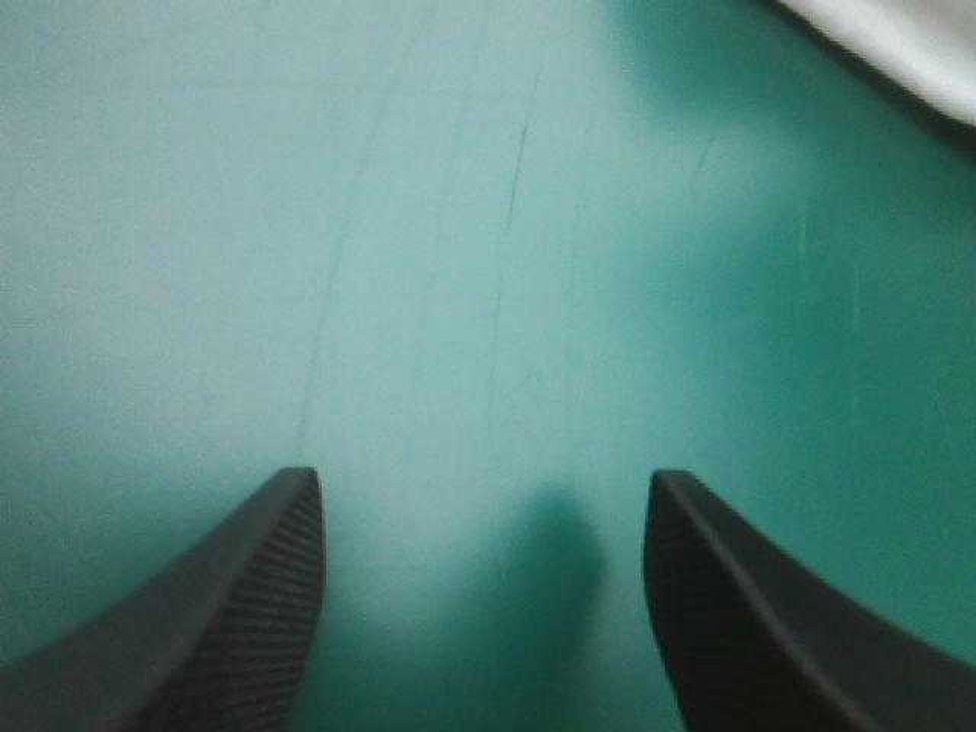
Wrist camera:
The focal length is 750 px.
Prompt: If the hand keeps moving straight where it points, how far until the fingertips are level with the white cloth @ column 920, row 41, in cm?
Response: The forward offset of the white cloth from the gripper's fingertips along the approach axis is 8.7 cm.

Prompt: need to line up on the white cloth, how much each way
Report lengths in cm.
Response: Centering the claw on the white cloth means moving it 10.1 cm right and 7.2 cm up.

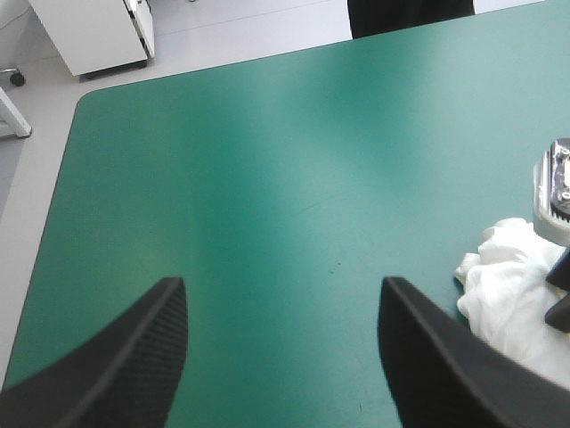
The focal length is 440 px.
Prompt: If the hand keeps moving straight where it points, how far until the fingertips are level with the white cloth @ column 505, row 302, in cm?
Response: The forward offset of the white cloth @ column 505, row 302 from the gripper's fingertips along the approach axis is 23.8 cm.

